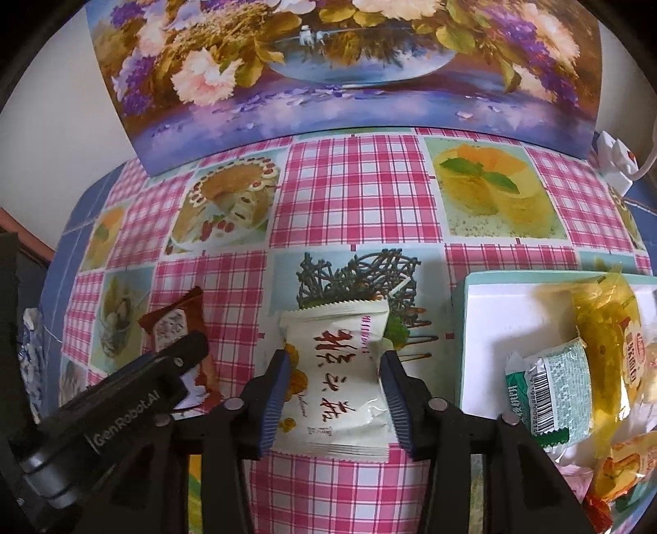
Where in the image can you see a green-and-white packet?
[550,390]

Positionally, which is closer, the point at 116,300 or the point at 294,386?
the point at 294,386

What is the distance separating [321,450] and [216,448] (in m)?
0.082

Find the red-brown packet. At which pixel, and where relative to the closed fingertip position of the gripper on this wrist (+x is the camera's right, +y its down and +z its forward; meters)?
(172, 324), offset (-0.113, -0.012, 0.021)

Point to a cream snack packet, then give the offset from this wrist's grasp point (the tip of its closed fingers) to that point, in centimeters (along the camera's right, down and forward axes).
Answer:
(337,382), offset (0.1, 1.0, -0.8)

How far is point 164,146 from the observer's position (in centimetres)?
23.0

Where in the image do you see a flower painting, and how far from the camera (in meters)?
[328, 82], 0.176 meters

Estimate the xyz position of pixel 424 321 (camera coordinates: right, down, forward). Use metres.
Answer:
(0.055, 0.019, 0.143)

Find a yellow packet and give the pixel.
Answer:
[604, 328]

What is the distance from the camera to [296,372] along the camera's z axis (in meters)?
0.126

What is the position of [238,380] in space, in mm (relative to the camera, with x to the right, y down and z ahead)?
(-62, 60, 150)

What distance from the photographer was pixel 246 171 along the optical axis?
21.9 cm

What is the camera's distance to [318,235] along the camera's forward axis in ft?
0.575

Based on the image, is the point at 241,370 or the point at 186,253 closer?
the point at 241,370

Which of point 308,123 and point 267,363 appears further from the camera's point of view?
point 308,123

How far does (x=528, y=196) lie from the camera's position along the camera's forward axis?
0.157 m

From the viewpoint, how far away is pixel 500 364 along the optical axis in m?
0.121

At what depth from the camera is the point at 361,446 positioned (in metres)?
0.113

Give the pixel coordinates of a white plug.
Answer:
(616, 160)

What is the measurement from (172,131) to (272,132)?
0.133m

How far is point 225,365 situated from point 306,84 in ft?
0.822

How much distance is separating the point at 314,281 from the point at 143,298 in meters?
0.173

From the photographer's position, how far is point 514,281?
120 mm
